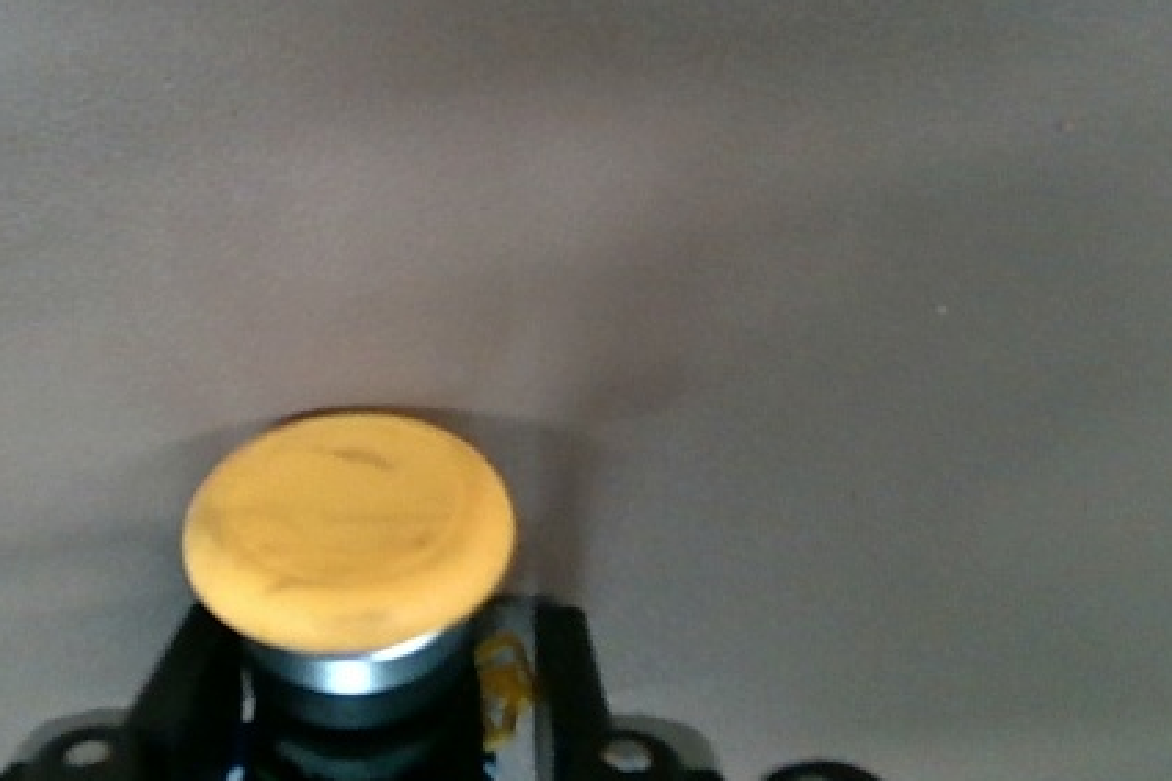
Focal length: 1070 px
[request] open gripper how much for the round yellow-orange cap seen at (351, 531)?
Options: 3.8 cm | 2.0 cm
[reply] 3.8 cm
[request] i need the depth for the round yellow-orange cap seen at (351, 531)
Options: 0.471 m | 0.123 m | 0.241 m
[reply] 0.123 m
